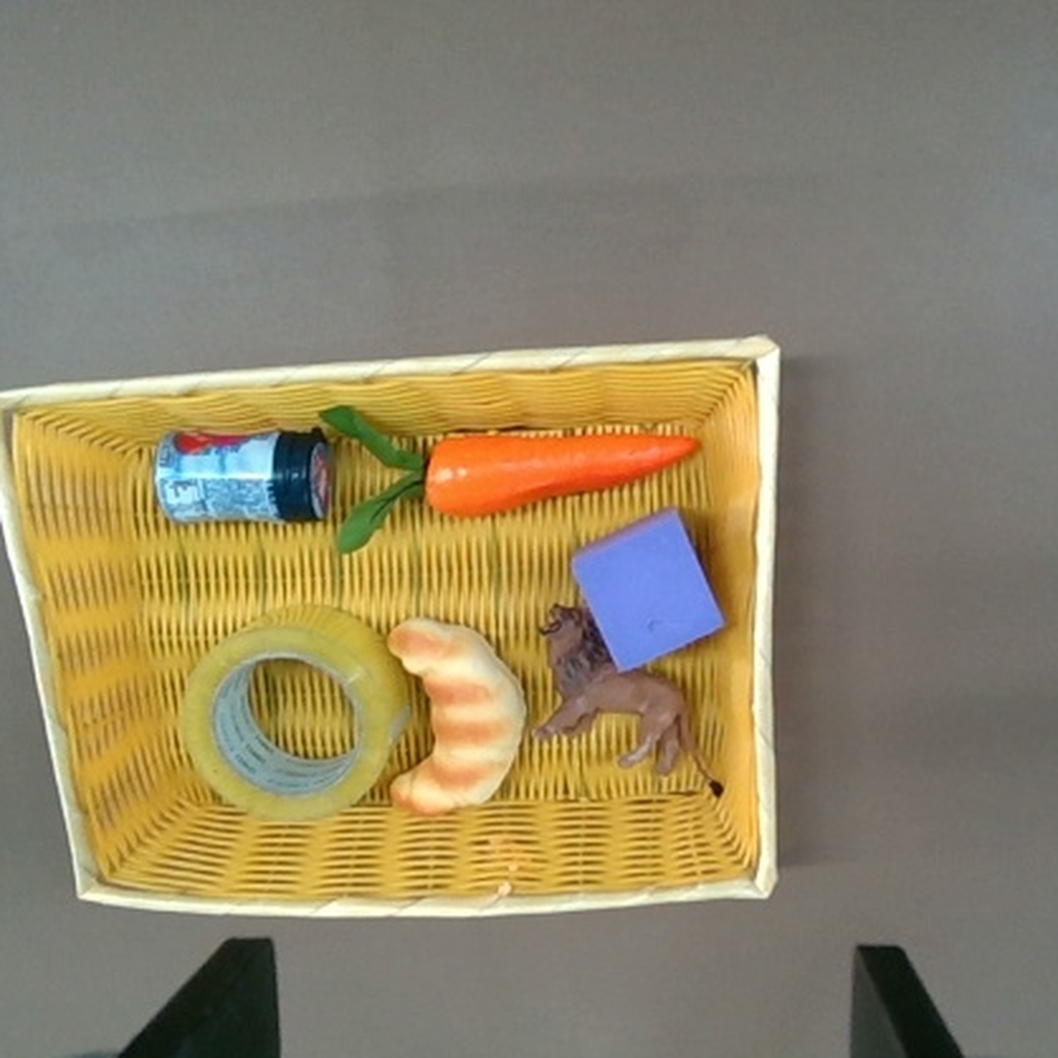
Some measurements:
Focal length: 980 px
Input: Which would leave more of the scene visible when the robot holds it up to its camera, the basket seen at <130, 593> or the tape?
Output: the tape
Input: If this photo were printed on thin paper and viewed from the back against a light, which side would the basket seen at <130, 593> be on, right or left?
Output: right
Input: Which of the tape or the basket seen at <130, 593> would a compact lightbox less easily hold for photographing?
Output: the basket
